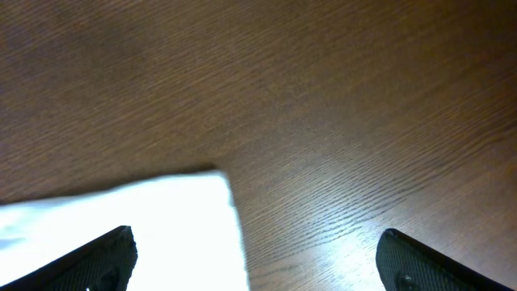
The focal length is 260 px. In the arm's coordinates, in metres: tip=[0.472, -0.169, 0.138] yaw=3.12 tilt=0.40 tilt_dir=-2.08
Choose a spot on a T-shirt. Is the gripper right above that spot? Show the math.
T-shirt: at (161, 218)
Spot straight below the gripper: (226, 171)
Error right in the image ~ -0.056 m
Error up in the image ~ -0.041 m
Image right, in the arm's axes = (cos(yaw), sin(yaw)) = (cos(3.12), sin(3.12)) = (-1.000, 0.022)
Image up, in the arm's axes = (-sin(yaw), cos(yaw)) = (-0.022, -1.000)
Move = error right * image right + error up * image up = -0.056 * (-1.000, 0.022) + (-0.041) * (-0.022, -1.000) = (0.057, 0.040) m
New position = tip + move = (0.472, -0.169) + (0.057, 0.040) = (0.529, -0.129) m
Distance to move = sqrt(0.057**2 + 0.040**2) = 0.070 m
Lined up (within 0.02 m)? 0.070 >= 0.02, so no
